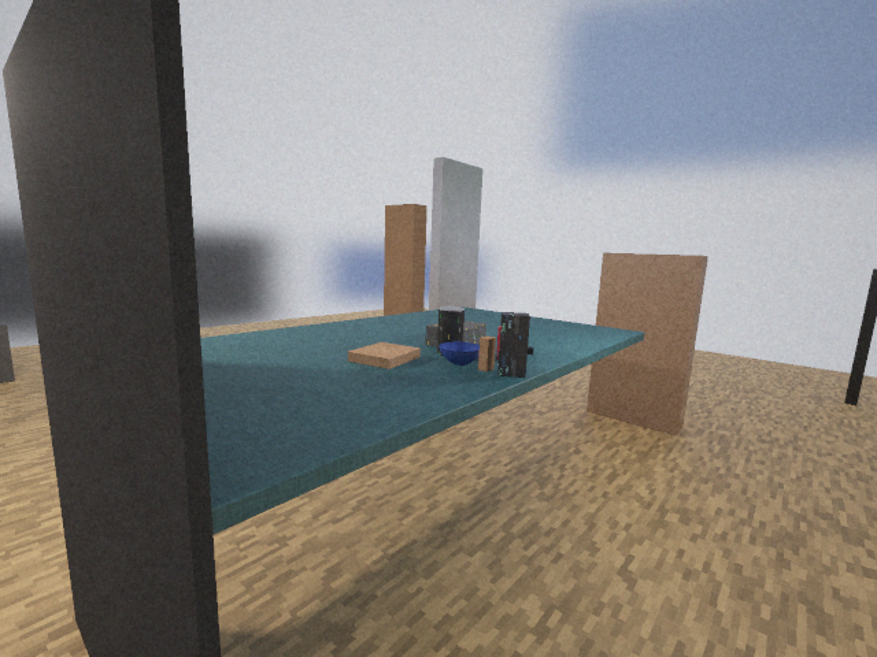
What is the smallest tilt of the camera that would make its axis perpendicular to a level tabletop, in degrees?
80 deg
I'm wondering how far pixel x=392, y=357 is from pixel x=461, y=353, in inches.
6 in
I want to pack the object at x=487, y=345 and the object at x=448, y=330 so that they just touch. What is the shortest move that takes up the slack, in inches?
4 in
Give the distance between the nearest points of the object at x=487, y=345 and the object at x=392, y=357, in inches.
6 in
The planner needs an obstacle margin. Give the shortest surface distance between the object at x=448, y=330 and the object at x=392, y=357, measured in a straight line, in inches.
2 in
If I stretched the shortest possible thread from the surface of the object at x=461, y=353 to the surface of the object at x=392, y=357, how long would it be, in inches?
2 in
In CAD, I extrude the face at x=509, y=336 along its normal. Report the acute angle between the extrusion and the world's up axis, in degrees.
90 deg
